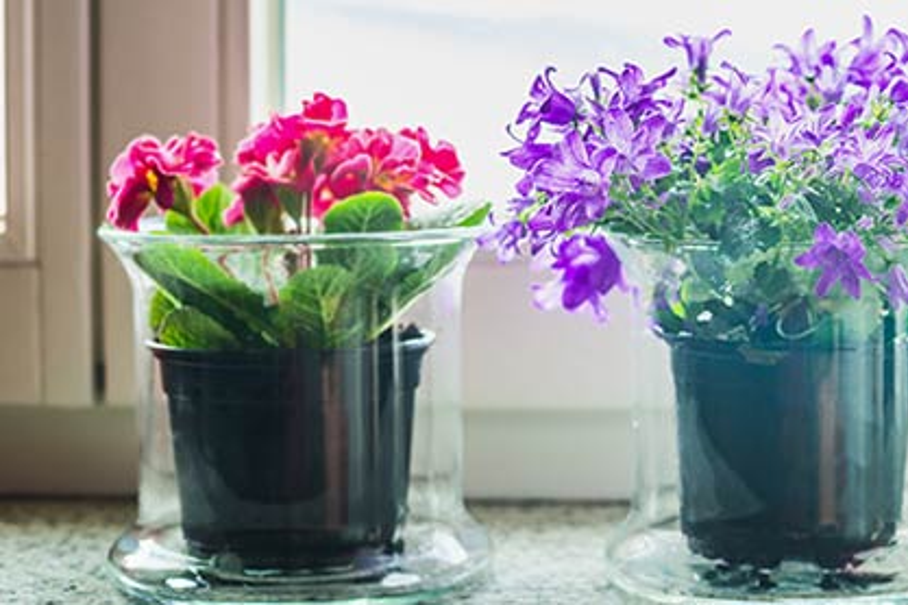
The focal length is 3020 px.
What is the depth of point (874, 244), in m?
1.150
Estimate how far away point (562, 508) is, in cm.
140.3
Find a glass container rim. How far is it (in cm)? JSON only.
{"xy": [288, 236], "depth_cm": 117.7}
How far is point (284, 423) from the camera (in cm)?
118.5
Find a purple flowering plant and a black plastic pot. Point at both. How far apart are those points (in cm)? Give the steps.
Purple flowering plant: pixel (780, 177), depth ≈ 114.5 cm
Black plastic pot: pixel (292, 449), depth ≈ 118.7 cm
Offset across the image ≈ 22.0 cm
Depth offset = 118.7 − 114.5 = 4.2 cm
Total distance = √(offset across the image² + depth offset²) = √(22.0² + 4.2²) = 22.4 cm
